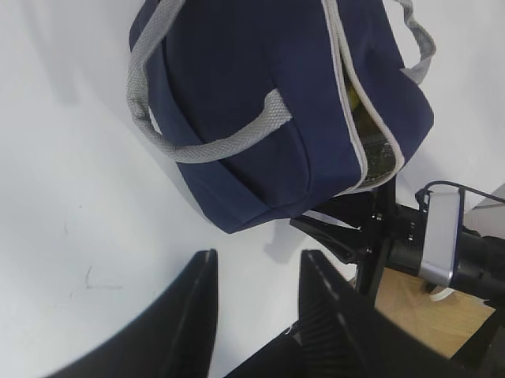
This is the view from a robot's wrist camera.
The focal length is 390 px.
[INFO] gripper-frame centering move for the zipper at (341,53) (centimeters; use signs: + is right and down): [5.8, -5.9]
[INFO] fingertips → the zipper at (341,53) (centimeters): 20.2
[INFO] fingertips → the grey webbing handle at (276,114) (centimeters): 12.6
